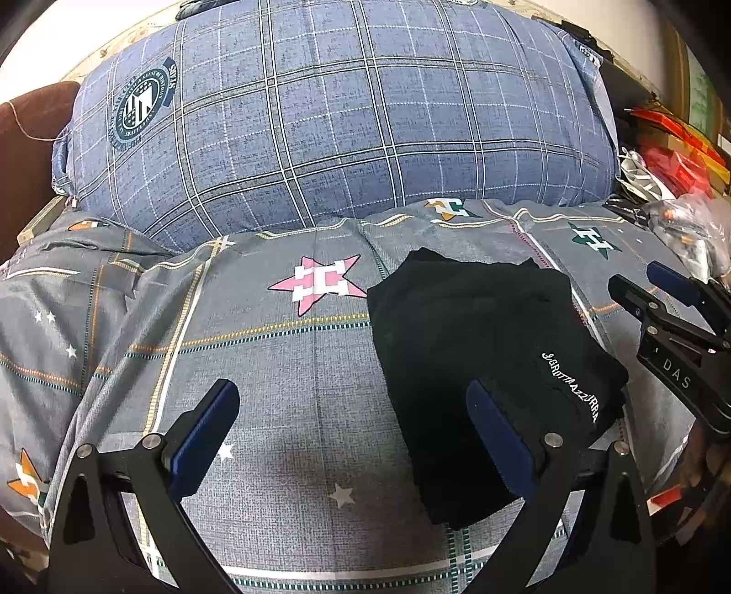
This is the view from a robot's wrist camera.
Camera-to-black pants located at column 475, row 366 range? -> around 6.1 inches
From the camera, how far is the grey star-patterned bedspread located at column 274, row 366? -> around 8.7 inches
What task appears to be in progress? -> Handling or folding a garment
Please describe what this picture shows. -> A folded black garment lies on a grey, star-patterned bed covering in front of a blue plaid fabric-covered form, with black gripper parts visible in the foreground and at the right edge.
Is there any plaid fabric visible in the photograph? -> Yes, there is.
